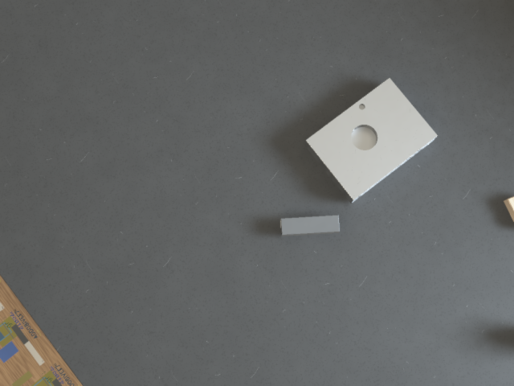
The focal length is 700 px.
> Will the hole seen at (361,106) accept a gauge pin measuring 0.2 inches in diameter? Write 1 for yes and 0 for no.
1
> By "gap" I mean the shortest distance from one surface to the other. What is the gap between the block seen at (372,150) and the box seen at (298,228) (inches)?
About 1.3 inches.
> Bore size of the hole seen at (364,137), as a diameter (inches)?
About 1.8 inches.
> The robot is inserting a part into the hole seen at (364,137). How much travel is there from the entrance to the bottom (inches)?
About 0.6 inches.
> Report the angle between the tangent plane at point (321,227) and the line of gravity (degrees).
About 90 degrees.
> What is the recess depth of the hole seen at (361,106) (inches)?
About 0.3 inches.
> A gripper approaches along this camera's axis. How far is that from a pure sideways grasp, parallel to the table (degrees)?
About 80 degrees.
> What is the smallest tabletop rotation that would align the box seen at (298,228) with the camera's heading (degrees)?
About 88 degrees.
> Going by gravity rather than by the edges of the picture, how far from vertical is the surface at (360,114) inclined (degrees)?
About 90 degrees.
